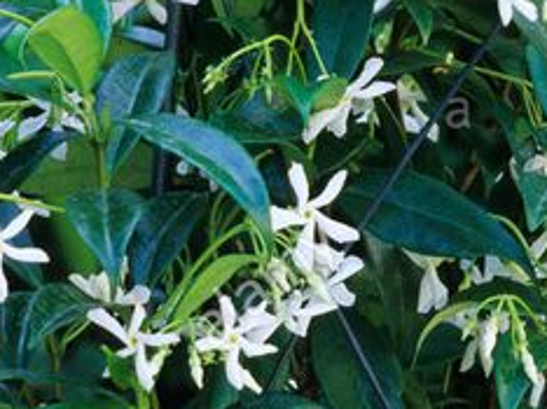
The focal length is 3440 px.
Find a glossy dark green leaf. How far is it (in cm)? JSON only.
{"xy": [431, 218], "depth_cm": 103.9}
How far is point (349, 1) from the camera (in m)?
1.054
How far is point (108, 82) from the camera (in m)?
1.030
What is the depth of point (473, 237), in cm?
102.6
